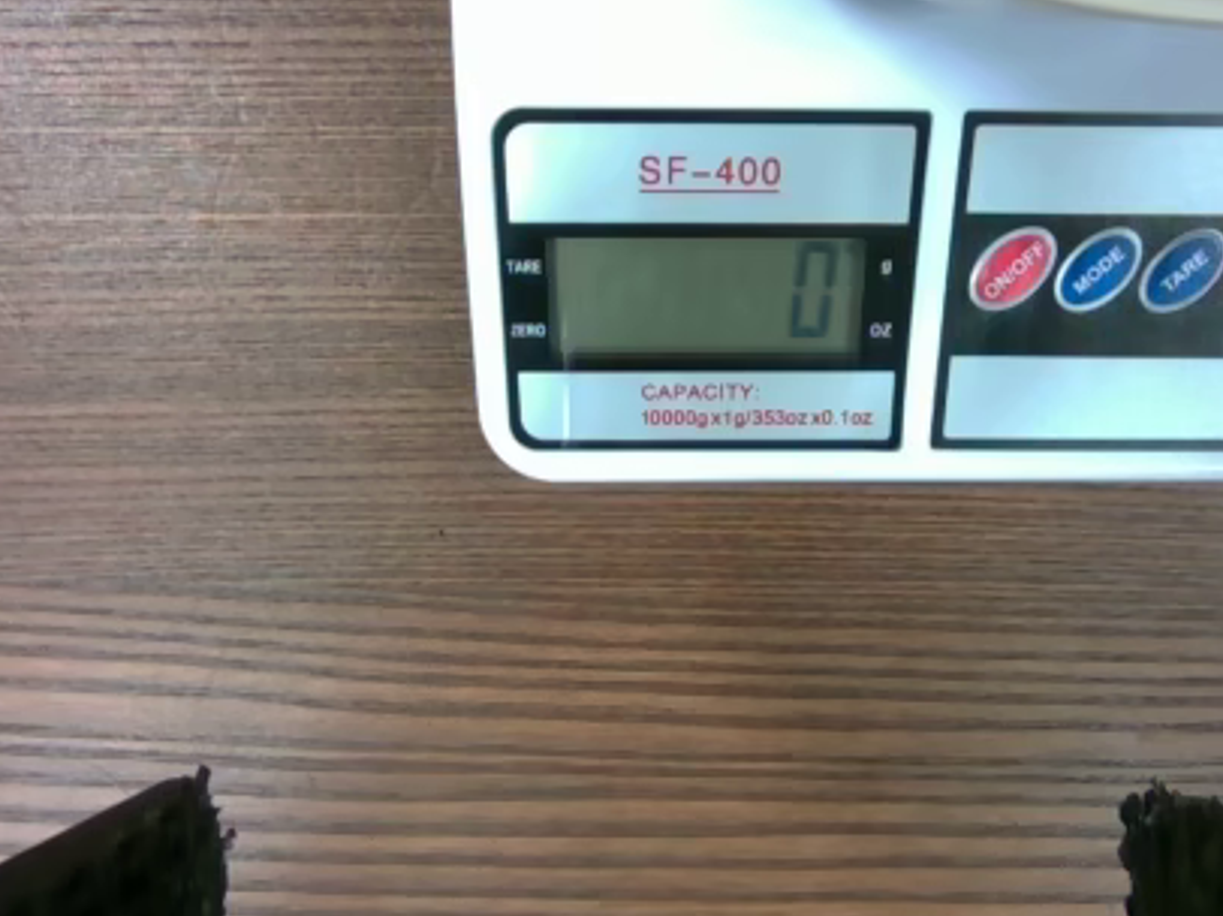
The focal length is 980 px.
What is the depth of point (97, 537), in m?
0.190
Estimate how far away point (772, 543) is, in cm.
19.4
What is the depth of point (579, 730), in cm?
20.4
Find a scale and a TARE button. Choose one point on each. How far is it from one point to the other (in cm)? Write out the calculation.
Scale: pixel (899, 239), depth ~ 15.8 cm
TARE button: pixel (1188, 269), depth ~ 16.1 cm
Gap in the image plane ~ 4.9 cm
Depth gap = 16.1 - 15.8 = 0.3 cm
Total distance = sqrt(gap in the image plane**2 + depth gap**2) = sqrt(4.9**2 + 0.3**2) = 4.9 cm
